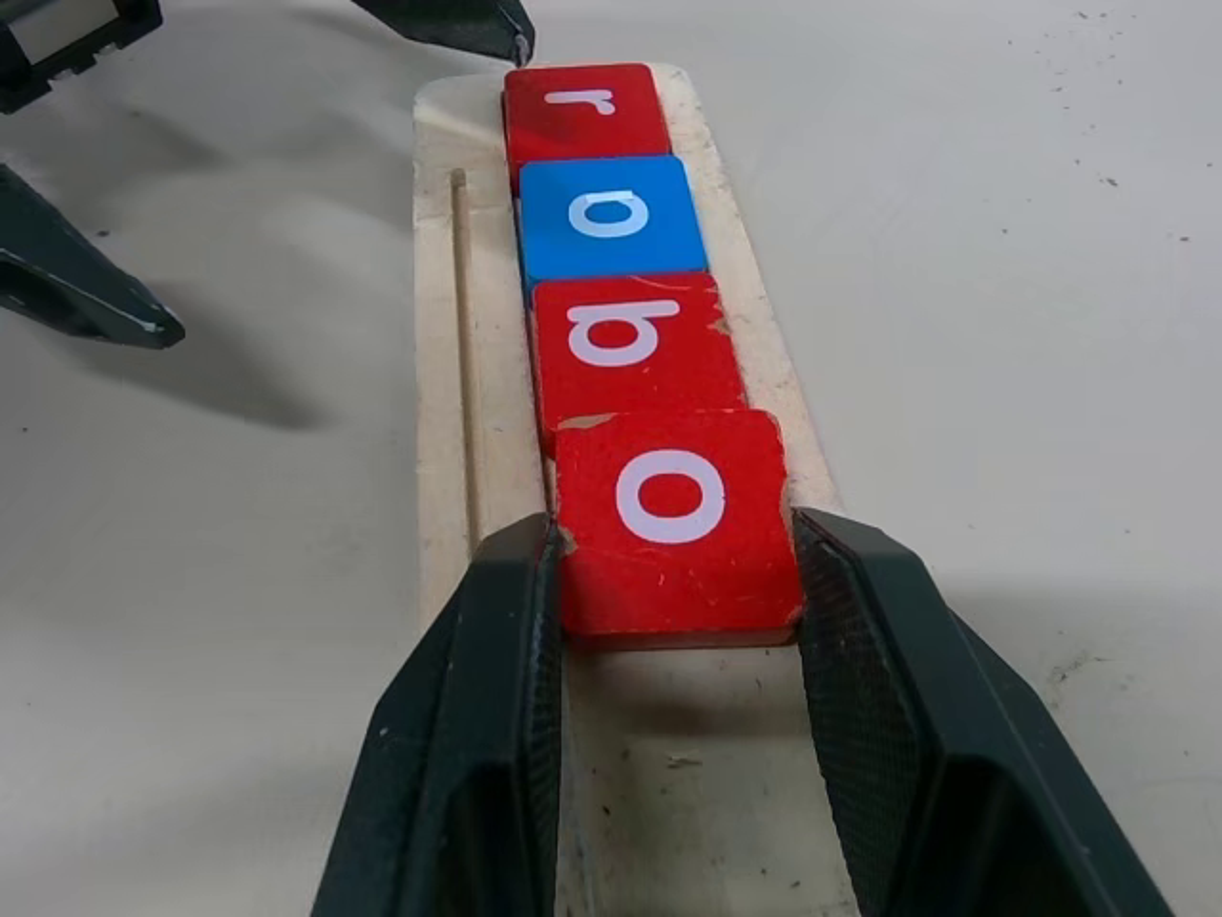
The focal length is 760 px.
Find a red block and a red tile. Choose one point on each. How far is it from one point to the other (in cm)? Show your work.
Red block: at (680, 558), depth: about 9.1 cm
Red tile: at (566, 113), depth: about 14.9 cm
Gap in the image plane: about 8.2 cm
Depth gap = 14.9 - 9.1 = 5.8 cm
Distance = sqrt(gap in the image plane^2 + depth gap^2) = sqrt(8.2^2 + 5.8^2) = 10.0 cm
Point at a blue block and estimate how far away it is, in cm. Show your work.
Position in the image: (600, 218)
Opposite edges: (521, 226), (694, 209)
Span in the image = sqrt((694 - 521)^2 + (226 - 209)^2) = 174 px
True span: about 3.1 cm
Distance = focal length * true span / span in the image = 760 * 3.1 / 174 = 13.5 cm
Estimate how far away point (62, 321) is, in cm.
9.9
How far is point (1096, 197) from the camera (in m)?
0.15
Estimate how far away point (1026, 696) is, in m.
0.06
